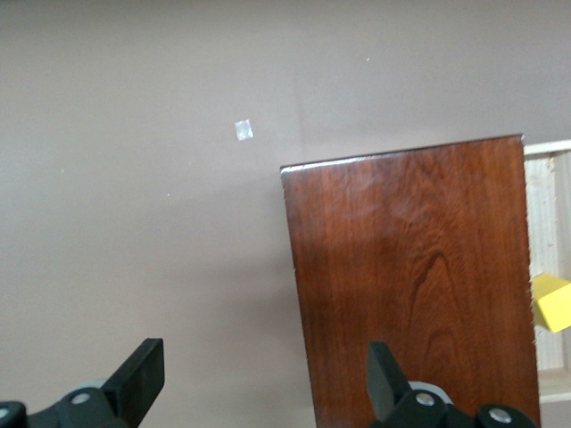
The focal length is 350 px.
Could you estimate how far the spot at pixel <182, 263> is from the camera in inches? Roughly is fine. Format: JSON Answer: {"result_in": 23}
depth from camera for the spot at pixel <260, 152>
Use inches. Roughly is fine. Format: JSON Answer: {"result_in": 22}
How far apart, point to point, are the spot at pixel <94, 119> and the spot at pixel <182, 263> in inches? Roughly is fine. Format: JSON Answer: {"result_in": 11}
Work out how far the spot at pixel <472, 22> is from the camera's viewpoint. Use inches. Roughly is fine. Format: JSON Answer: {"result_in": 21}
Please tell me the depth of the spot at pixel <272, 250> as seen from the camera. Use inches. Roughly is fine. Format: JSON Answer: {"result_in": 23}
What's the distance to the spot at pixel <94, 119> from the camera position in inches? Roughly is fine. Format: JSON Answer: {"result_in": 22}
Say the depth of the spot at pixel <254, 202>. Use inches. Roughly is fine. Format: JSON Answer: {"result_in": 23}
